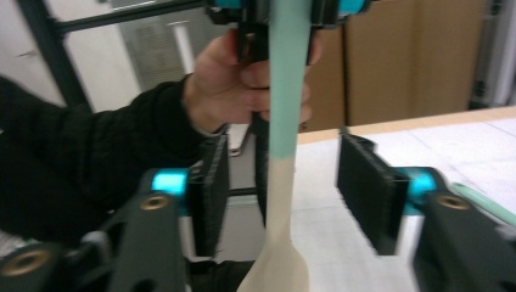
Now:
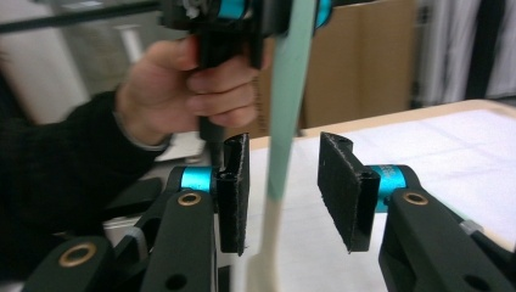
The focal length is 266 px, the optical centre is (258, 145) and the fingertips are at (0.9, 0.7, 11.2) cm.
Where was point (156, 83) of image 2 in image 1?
[212, 75]
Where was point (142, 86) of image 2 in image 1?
[202, 77]
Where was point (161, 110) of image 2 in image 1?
[218, 100]
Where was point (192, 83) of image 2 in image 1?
[244, 77]
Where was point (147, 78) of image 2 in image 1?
[205, 70]
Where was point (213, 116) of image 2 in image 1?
[263, 111]
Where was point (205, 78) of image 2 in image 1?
[254, 72]
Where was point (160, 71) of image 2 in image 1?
[214, 64]
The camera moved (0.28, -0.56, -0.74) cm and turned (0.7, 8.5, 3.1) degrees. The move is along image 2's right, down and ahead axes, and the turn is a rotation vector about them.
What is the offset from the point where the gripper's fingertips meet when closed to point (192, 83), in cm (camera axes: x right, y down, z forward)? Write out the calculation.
In image 1: (244, 77)
Lens distortion: small
Corrected for the turn = (244, 77) rotated by (-0.7, -8.5, -3.1) degrees = (200, 81)
Disparity in x = 200 - 192 = 8 px, too small to triangulate
Depth ~ 17.7 cm
Right of the camera = (x - centre x) * depth / focal length = (192 - 258) * 17.7 / 266 = -4.4 cm
Down from the camera = (y - centre y) * depth / focal length = (83 - 145) * 17.7 / 266 = -4.1 cm
Offset = (right, down, depth) - fingertips = (-4.4, -4.1, 17.7) - (0.9, 0.7, 11.2) = (-5.3, -4.8, 6.5) cm
Between the fingers? no
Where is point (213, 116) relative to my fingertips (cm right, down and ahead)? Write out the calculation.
In image 1: (263, 111)
Lens distortion: small
Corrected for the turn = (263, 111) rotated by (-0.7, -8.5, -3.1) degrees = (222, 115)
Disparity in x = 222 - 213 = 9 px, too small to triangulate
Depth ~ 19.1 cm
Right of the camera = (x - centre x) * depth / focal length = (213 - 258) * 19.1 / 266 = -3.2 cm
Down from the camera = (y - centre y) * depth / focal length = (116 - 145) * 19.1 / 266 = -2.1 cm
Offset = (right, down, depth) - fingertips = (-3.2, -2.1, 19.1) - (0.9, 0.7, 11.2) = (-4.1, -2.8, 7.9) cm
Between the fingers? no
